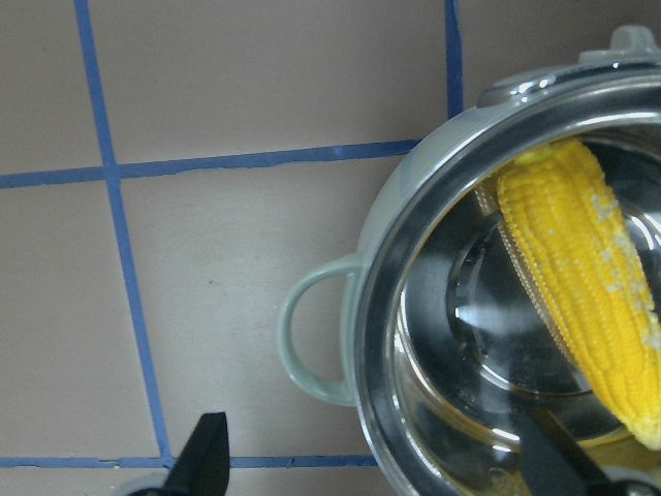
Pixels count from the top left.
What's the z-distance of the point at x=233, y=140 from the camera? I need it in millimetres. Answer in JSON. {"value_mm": 345}
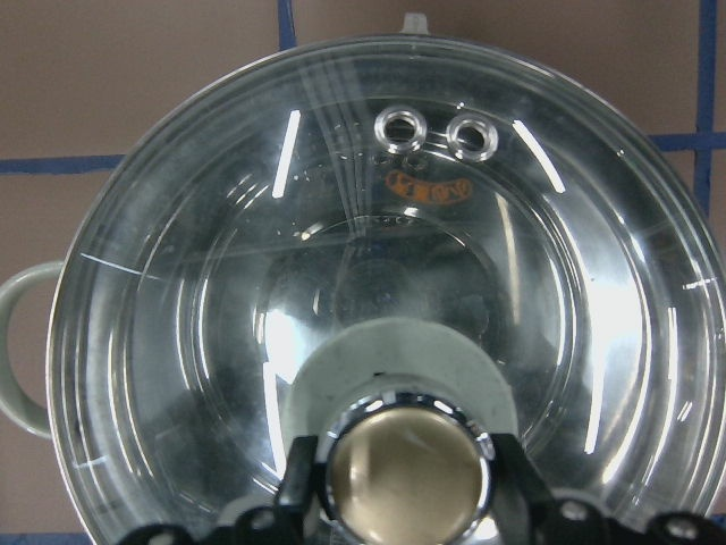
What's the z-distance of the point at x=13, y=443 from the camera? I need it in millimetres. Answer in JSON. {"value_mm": 331}
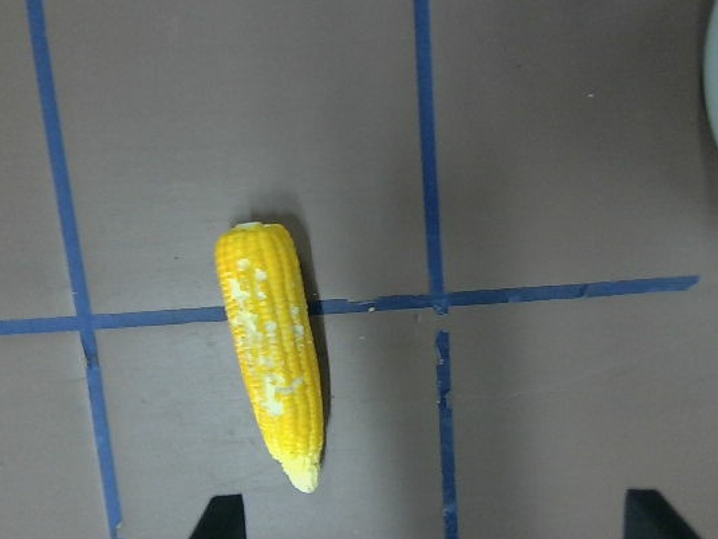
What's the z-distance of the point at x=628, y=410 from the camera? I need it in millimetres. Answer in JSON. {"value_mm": 442}
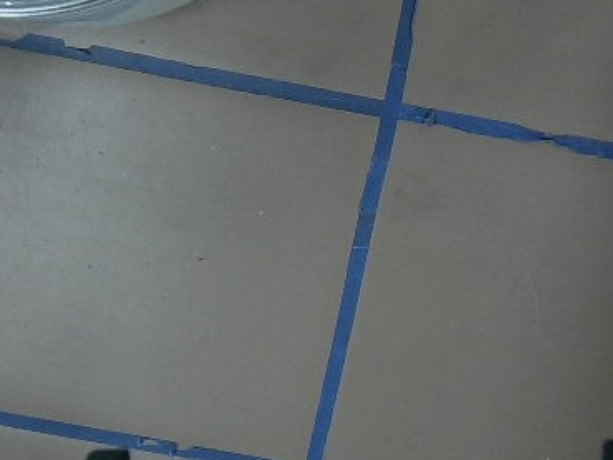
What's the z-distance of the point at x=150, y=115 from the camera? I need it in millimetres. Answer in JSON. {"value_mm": 442}
